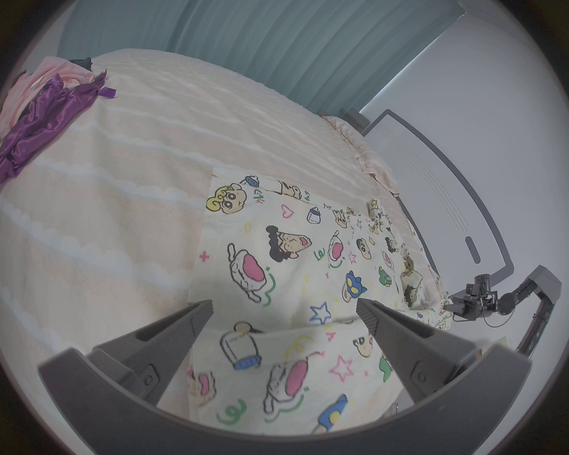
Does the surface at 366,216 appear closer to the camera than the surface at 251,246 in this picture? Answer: no
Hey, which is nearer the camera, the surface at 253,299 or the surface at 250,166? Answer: surface at 253,299
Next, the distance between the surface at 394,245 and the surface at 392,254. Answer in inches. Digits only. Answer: 1.2
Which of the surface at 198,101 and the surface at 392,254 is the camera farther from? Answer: surface at 392,254
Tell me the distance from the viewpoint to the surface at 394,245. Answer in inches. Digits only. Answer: 14.5
